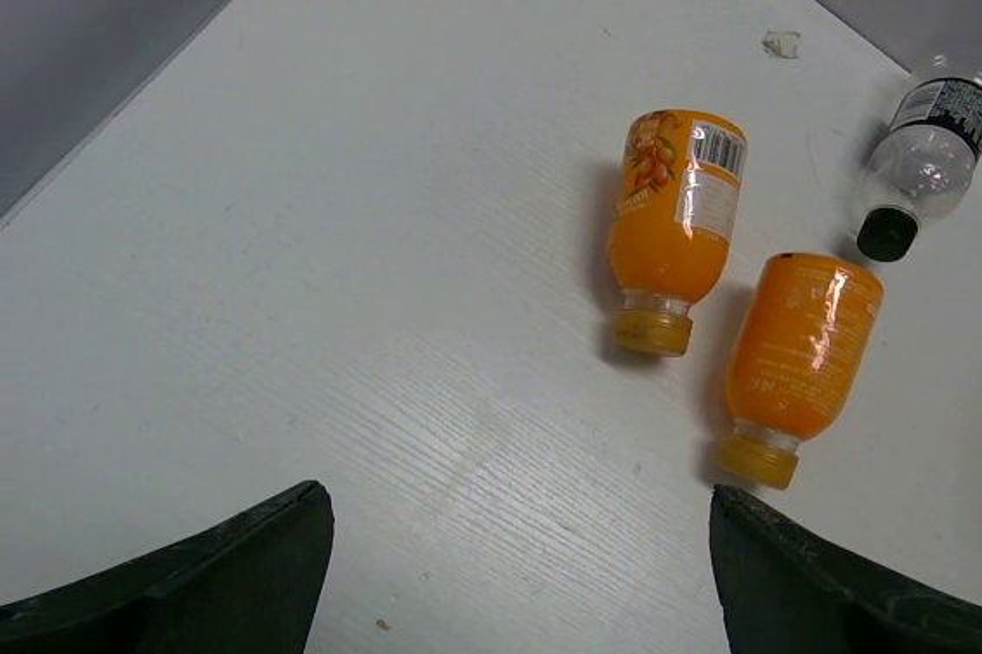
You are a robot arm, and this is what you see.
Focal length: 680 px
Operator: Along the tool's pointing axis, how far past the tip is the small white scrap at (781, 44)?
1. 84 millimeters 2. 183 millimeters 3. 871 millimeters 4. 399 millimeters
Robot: 4.
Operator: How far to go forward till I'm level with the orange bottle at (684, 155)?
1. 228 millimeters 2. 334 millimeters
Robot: 1.
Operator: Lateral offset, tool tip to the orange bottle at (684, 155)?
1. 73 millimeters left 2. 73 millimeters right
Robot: 2.
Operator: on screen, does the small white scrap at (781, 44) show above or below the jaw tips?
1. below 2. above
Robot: 2.
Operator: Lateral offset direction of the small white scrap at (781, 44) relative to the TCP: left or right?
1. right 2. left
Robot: 1.
